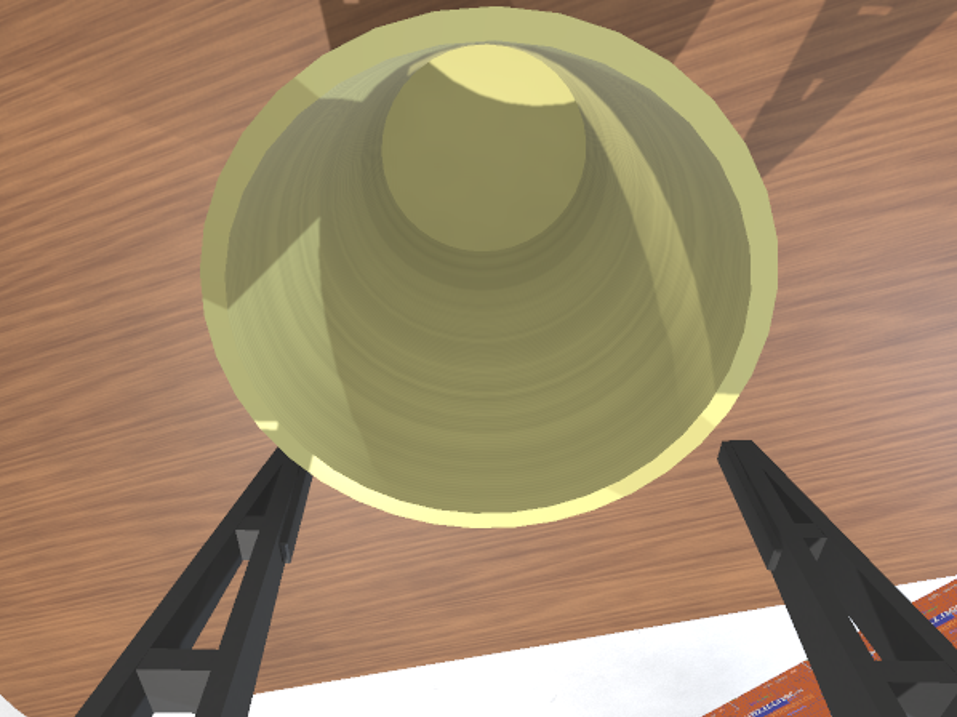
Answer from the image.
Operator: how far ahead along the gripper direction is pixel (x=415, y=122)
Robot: About 53 millimetres.
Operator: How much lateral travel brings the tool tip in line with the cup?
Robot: Left by 4 millimetres.
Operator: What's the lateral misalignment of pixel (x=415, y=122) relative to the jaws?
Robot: Left by 20 millimetres.
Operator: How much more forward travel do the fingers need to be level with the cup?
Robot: About 45 millimetres.
